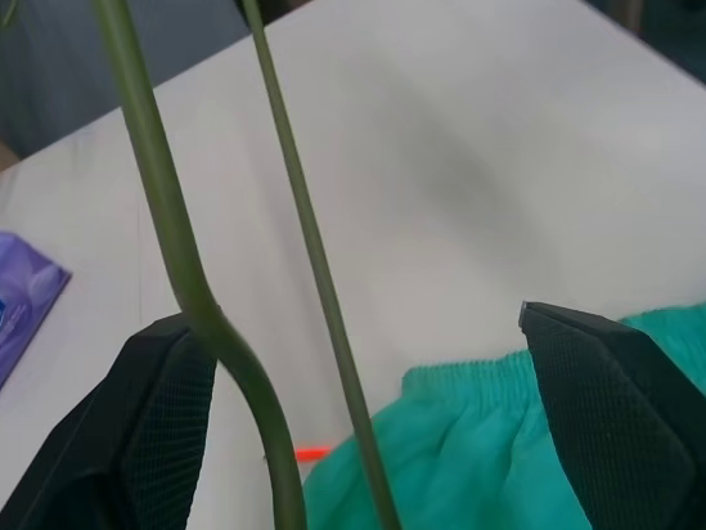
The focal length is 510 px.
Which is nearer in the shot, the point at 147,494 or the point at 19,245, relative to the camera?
the point at 147,494

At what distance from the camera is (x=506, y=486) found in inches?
7.12

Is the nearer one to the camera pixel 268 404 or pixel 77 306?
pixel 268 404

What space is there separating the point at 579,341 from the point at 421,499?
0.131 m

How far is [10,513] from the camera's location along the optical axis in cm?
5.5

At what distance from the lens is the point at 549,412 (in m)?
0.095

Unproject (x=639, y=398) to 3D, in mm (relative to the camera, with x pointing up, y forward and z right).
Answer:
(-17, 67, 37)

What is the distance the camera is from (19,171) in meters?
0.556

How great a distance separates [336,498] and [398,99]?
0.907ft

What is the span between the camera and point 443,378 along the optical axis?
8.69 inches

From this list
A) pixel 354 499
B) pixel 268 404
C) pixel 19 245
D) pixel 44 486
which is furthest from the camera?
pixel 19 245

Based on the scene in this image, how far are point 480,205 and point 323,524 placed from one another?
0.604ft

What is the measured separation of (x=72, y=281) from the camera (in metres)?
0.400

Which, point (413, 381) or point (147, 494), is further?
point (413, 381)

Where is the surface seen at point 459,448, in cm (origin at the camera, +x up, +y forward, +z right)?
(-7.1, 19.7, 4.1)

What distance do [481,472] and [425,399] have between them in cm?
3.5

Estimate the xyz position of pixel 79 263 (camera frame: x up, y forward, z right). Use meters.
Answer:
(0.002, 0.411, -0.229)

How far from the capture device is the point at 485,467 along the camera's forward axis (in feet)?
0.624

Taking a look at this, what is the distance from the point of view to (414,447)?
199 mm

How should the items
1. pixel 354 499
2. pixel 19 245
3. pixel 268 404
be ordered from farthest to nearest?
pixel 19 245 → pixel 354 499 → pixel 268 404

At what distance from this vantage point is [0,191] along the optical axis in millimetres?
548

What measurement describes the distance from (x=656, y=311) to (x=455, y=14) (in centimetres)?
29.2
